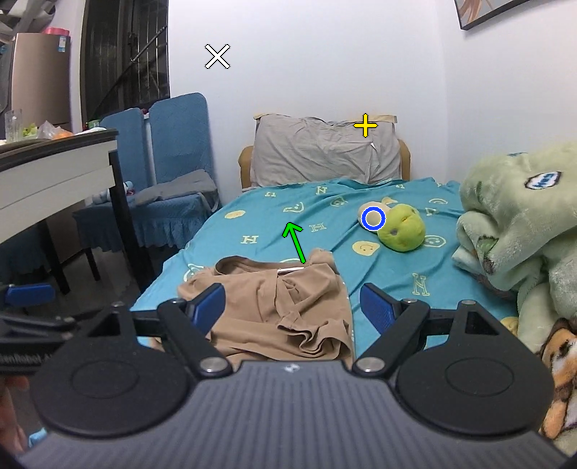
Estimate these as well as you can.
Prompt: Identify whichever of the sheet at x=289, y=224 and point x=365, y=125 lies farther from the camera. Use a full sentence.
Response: Given the sheet at x=289, y=224 and point x=365, y=125, the farther one from the lens is point x=365, y=125.

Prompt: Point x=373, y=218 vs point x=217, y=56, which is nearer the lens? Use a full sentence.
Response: Point x=373, y=218 and point x=217, y=56 differ in depth, and the closer of them is point x=373, y=218.

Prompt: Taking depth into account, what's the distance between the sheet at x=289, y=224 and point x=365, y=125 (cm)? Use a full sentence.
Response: Measured in 3D, the distance from the sheet at x=289, y=224 to point x=365, y=125 is 72.4 cm.

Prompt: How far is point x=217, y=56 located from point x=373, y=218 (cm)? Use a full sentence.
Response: Point x=217, y=56 and point x=373, y=218 are 123.1 cm apart.

